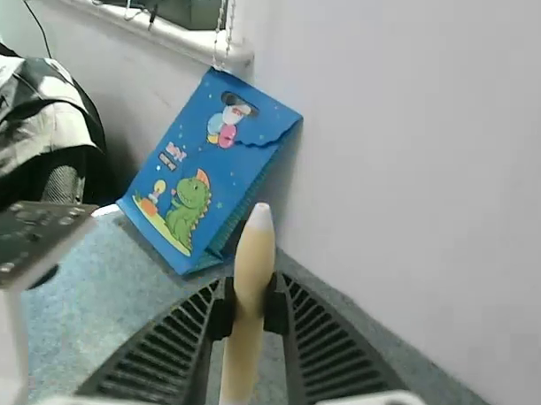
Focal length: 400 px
(1) Find the depth of the white wall at column 411, row 171. Use metres. Write 'not visible' for anything that's not in the picture.
Solution: Around 0.430 meters.
(2) What is the direct line distance between pixel column 300, row 152 and the blue paper bag at column 208, row 184, in metres? Write 'not visible' for anything that's not in the picture.
Solution: roughly 0.134 meters
(3) Of pixel column 409, row 347 and pixel column 142, row 387, which sits deeper in the scene?
Solution: Probably pixel column 409, row 347.
(4) Tell me which of pixel column 456, row 82 and pixel column 208, row 52 is more distant from the lens.
Solution: The farther one is pixel column 208, row 52.
